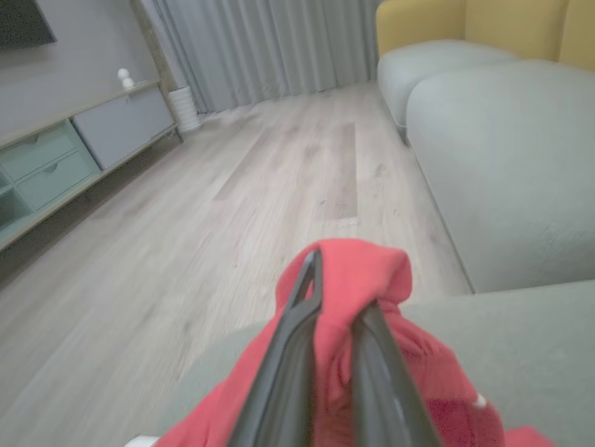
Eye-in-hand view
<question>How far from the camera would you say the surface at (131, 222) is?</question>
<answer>Depth: 1615 millimetres.</answer>
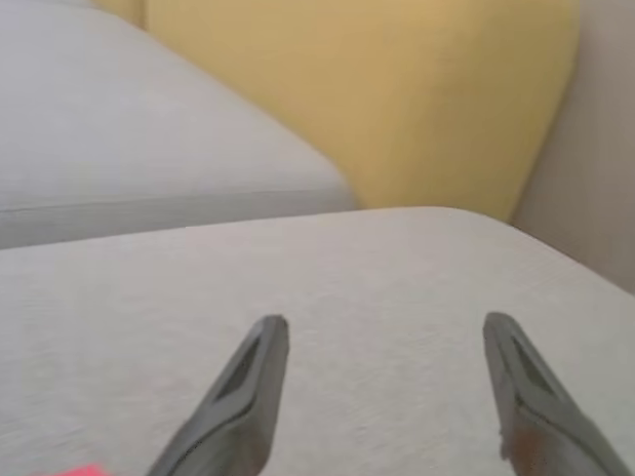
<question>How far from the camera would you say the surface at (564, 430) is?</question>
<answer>Depth: 70 millimetres.</answer>
